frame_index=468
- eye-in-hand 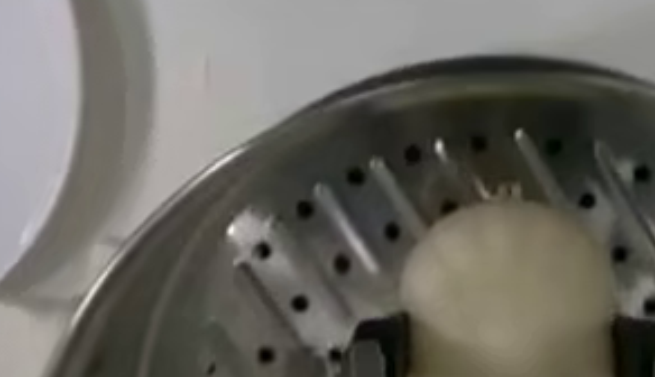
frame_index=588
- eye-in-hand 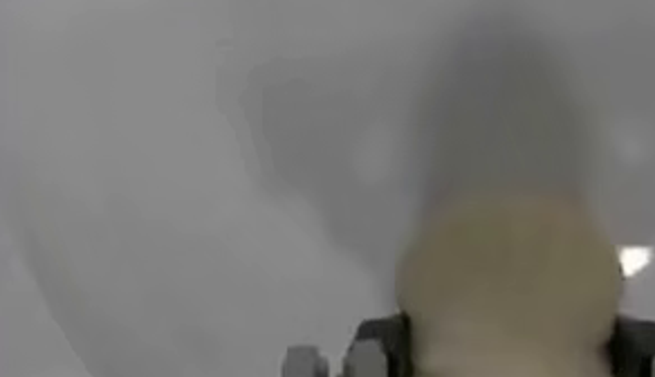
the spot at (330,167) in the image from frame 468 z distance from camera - 0.281 m
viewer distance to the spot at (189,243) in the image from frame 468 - 0.285 m
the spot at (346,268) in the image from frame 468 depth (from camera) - 0.292 m
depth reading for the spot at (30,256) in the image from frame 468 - 0.462 m
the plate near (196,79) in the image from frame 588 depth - 0.259 m
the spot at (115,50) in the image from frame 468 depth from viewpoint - 0.430 m
